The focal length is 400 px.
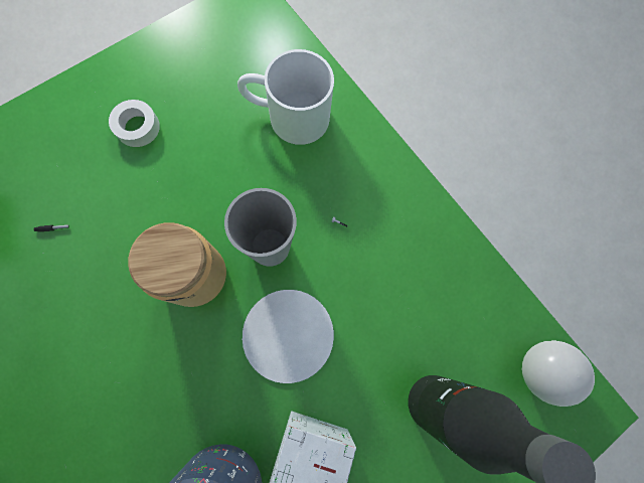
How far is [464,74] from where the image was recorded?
4.499 feet

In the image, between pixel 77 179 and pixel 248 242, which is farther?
pixel 77 179

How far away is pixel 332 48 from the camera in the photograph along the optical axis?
1.372 m

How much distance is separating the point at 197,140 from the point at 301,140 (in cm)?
13.2

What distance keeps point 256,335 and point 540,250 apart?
3.593ft

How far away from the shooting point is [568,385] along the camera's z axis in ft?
1.284

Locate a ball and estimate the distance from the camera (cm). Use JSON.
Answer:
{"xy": [557, 373], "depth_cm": 39.5}

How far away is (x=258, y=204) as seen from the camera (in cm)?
40.7

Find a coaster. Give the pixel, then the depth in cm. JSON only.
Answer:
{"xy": [288, 336], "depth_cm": 44.8}

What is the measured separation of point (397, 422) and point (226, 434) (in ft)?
0.612

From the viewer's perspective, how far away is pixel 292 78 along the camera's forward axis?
19.49 inches

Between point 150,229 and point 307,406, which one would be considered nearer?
point 150,229

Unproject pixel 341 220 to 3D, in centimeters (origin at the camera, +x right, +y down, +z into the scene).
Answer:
(2.4, -2.5, 48.8)

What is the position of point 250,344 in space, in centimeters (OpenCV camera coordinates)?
(-8.1, 11.6, 44.5)

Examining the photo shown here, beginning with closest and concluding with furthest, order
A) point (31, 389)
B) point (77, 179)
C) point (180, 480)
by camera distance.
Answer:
point (180, 480), point (31, 389), point (77, 179)

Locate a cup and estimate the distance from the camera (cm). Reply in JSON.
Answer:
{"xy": [262, 225], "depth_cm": 46.1}

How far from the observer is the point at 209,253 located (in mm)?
388

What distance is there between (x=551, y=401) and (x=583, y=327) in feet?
3.126

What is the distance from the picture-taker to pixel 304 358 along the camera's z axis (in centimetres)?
44.4

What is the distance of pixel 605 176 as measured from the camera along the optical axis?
51.34 inches
